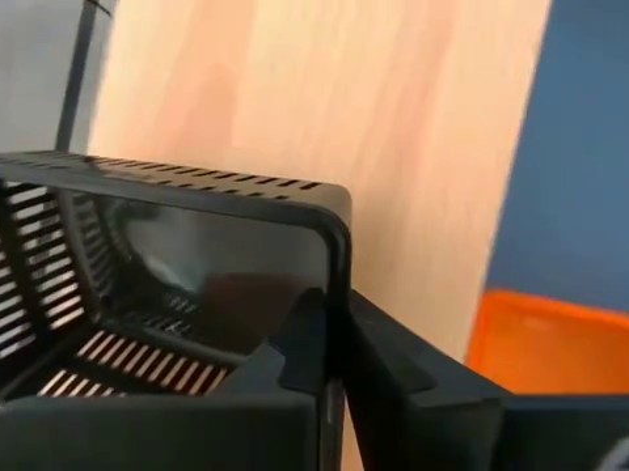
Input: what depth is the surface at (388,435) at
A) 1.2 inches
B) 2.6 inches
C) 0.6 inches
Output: B
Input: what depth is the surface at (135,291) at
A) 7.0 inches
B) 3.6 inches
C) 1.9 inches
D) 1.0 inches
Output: A
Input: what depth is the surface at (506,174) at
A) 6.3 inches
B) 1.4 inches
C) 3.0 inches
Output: A
